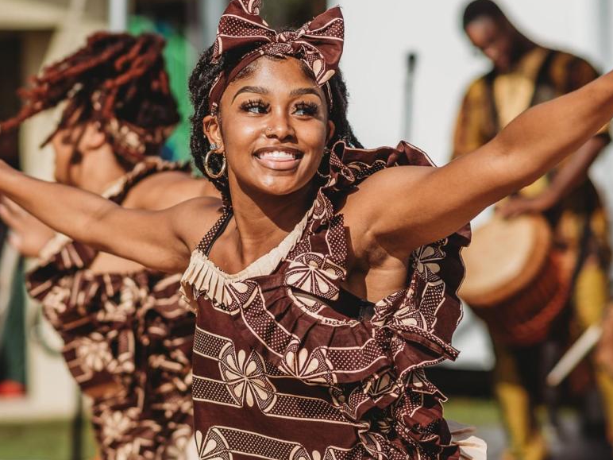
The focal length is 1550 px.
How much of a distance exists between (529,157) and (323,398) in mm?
621

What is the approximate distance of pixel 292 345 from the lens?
2.68 m

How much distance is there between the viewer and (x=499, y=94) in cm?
645

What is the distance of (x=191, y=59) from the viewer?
8.90 metres

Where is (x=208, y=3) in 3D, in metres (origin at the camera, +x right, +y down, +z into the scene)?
(-0.47, -1.07, 7.37)

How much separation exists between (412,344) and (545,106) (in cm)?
53

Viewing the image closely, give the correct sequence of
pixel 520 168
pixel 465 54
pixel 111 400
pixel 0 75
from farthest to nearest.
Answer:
pixel 0 75
pixel 465 54
pixel 111 400
pixel 520 168

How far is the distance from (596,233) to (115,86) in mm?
2985

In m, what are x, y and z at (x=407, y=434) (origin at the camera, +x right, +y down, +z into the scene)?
(0.18, 0.37, 2.75)

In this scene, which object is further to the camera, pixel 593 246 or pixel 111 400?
pixel 593 246

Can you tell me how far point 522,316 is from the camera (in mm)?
6333

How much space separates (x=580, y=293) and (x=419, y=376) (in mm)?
3787

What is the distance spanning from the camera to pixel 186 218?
3.10 m

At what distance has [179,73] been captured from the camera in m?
8.11

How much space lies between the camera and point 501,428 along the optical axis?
8.30 m

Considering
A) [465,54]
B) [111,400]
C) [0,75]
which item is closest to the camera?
[111,400]

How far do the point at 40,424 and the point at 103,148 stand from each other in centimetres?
679

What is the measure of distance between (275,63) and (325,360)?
20.9 inches

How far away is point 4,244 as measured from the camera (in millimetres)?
12212

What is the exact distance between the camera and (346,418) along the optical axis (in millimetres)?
2727

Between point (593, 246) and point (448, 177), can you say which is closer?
point (448, 177)

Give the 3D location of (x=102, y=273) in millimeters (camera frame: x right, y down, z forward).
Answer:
(-510, 109, 3872)
